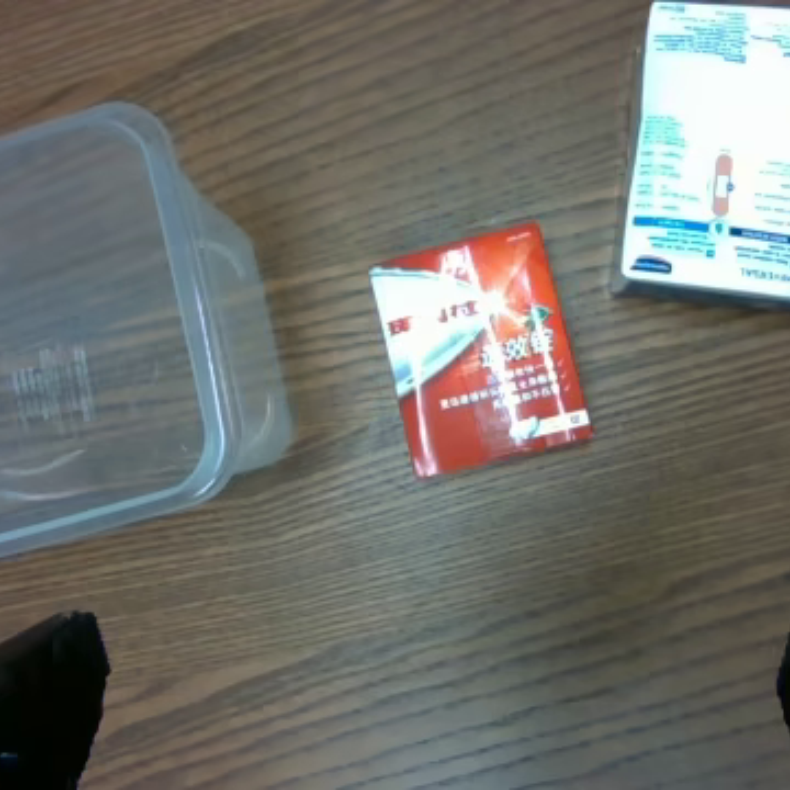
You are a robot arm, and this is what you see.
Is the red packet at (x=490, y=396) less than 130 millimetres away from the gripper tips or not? no
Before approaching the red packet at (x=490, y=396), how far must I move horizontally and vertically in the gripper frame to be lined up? To center the red packet at (x=490, y=396) on the tool axis, the gripper moves 21 millimetres to the right and 44 millimetres down.
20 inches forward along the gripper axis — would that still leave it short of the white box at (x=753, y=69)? no
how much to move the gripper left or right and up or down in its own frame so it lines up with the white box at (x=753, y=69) To line the gripper up with the white box at (x=753, y=69) in its own frame, it should move 118 millimetres to the right and 71 millimetres up.
